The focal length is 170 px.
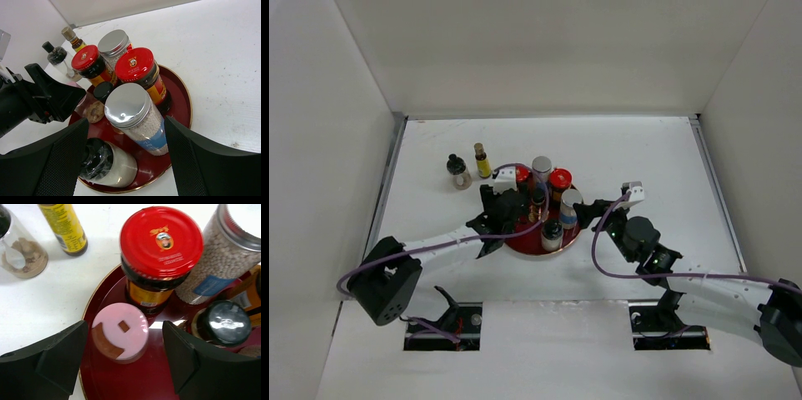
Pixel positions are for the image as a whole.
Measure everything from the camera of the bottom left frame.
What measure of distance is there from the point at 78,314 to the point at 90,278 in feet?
0.20

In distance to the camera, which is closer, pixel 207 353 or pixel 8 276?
pixel 207 353

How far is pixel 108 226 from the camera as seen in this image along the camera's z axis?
0.30m

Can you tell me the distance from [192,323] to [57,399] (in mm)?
138

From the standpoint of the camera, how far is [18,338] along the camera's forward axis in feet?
0.79

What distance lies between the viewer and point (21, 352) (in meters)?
0.08

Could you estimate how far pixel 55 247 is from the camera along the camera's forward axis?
0.29 metres

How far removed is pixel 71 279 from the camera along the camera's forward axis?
0.885ft

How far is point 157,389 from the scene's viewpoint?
219mm

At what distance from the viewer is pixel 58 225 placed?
0.704 ft

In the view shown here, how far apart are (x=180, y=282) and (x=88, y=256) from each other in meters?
0.19

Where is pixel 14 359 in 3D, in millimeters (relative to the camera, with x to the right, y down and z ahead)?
(-45, 22, 63)

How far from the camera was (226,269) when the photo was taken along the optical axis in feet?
0.50

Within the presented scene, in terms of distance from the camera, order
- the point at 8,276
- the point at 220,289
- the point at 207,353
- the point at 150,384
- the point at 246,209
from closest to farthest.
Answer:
the point at 207,353 → the point at 246,209 → the point at 220,289 → the point at 150,384 → the point at 8,276

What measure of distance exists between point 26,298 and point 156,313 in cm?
20.3

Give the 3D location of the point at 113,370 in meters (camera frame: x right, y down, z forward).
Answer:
(-0.023, 0.094, 0.225)

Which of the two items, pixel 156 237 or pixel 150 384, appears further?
pixel 150 384
